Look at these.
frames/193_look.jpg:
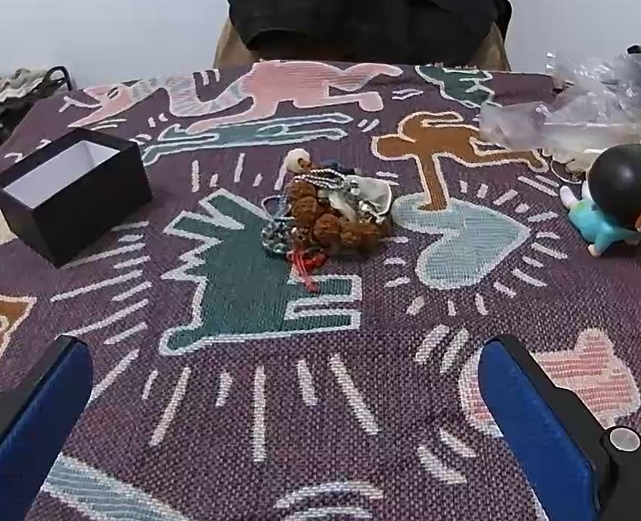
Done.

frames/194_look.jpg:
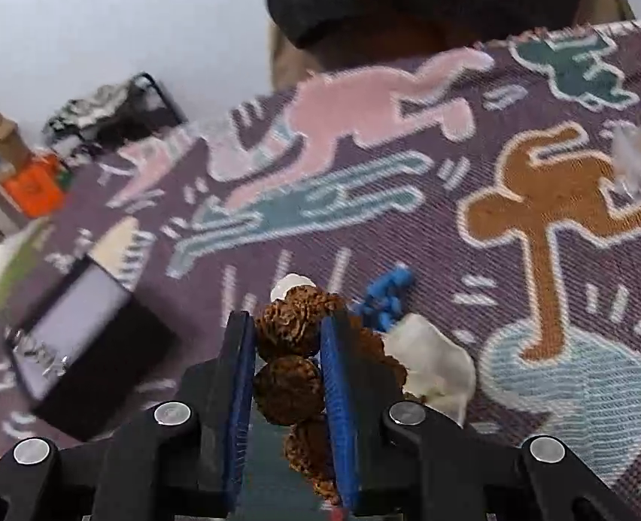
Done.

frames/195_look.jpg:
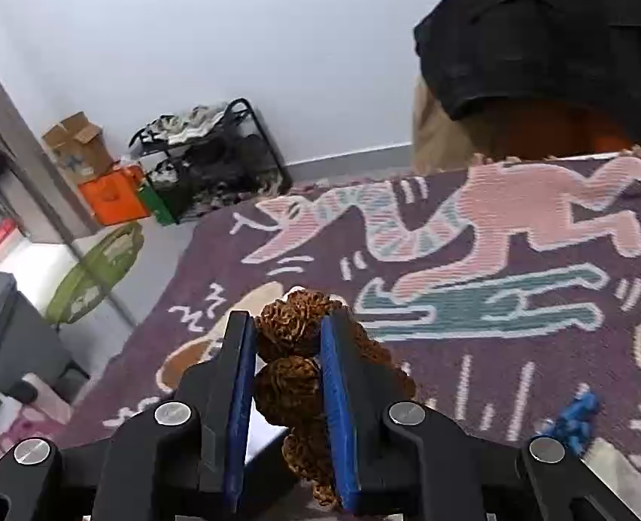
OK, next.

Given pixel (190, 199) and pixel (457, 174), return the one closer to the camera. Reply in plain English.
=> Comparing how far pixel (190, 199) and pixel (457, 174) are from the camera, the nearer is pixel (457, 174).
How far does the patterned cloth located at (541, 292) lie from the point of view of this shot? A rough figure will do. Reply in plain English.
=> The depth of the patterned cloth located at (541, 292) is 353 mm.
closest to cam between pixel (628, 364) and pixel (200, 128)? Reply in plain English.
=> Between pixel (628, 364) and pixel (200, 128), the one that comes first in depth is pixel (628, 364).
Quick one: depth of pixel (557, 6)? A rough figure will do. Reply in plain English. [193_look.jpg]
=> The distance from the camera to pixel (557, 6) is 1163 mm.
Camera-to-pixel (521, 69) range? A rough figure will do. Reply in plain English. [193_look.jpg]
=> Pixel (521, 69) sits 1535 mm from the camera.
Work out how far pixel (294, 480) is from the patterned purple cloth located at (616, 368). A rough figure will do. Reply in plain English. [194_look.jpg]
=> The distance of pixel (294, 480) from the patterned purple cloth located at (616, 368) is about 181 mm.
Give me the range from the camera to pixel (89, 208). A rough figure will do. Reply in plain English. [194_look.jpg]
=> The distance between the lens and pixel (89, 208) is 542 mm.
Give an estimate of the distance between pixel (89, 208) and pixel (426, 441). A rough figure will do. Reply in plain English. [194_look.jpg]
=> The Euclidean distance from pixel (89, 208) to pixel (426, 441) measures 569 mm.
